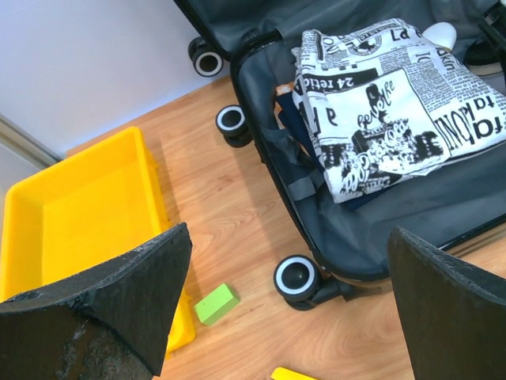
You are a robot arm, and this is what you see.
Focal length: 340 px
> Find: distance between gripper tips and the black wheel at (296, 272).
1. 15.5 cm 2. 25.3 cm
2. 25.3 cm
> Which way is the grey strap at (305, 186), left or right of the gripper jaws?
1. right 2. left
1. right
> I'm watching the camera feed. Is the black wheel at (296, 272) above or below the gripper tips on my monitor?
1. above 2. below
2. below
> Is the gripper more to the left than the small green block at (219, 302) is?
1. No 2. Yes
1. No
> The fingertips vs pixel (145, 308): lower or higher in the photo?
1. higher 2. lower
1. higher
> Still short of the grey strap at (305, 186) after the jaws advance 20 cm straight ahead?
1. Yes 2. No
2. No
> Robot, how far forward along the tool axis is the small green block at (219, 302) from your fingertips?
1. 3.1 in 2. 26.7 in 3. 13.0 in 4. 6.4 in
1. 3.1 in
